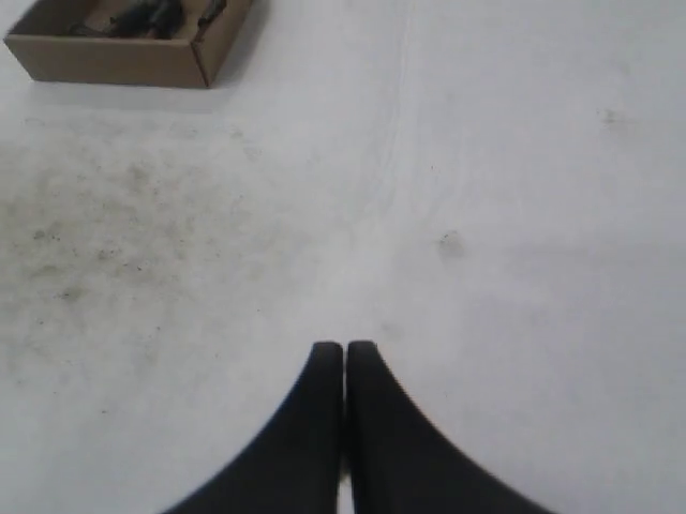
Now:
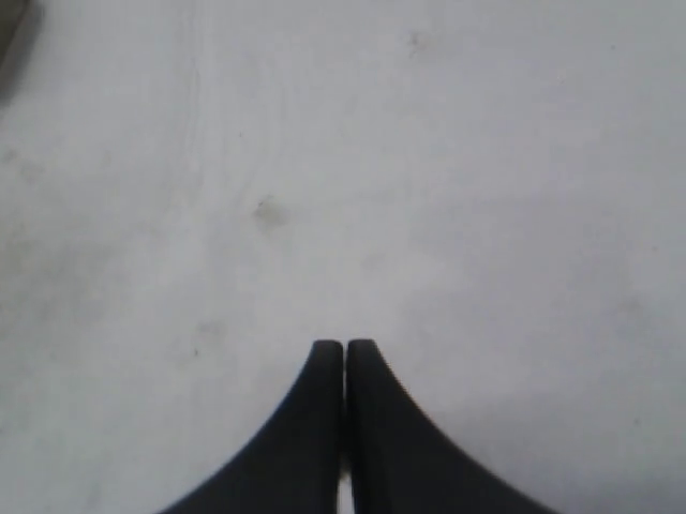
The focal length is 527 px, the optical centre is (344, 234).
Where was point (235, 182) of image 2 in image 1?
[421, 207]
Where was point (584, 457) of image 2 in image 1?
out of view
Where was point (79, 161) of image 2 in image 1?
[291, 153]
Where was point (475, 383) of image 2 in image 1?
[615, 451]
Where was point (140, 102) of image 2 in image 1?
[346, 111]
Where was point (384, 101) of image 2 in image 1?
[569, 165]
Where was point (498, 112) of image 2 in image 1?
out of view
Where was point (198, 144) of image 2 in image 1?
[392, 163]
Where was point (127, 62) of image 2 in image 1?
[338, 71]
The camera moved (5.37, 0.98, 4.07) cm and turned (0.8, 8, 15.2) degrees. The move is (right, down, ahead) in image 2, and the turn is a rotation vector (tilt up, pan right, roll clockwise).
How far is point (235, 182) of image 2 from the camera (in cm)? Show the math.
In image 1: (421, 207)
Lens distortion: small
Corrected for the turn = (421, 207) rotated by (-0.8, -8, -15.2) degrees = (339, 205)
Parallax in x = 339 - 235 = 104 px
Pixels from centre = 339 - 344 = -5 px
Depth = (focal length · move right - pixels from centre · move ahead) / parallax = (527 · 5.37 - (-5) · 4.07) / 104 = (2829.99 - (-20.35)) / 104 = 2850.34 / 104 = 27.4 cm
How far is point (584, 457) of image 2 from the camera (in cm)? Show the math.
In image 1: out of view, so can't triangulate
Depth by eye ≈ 17.9 cm
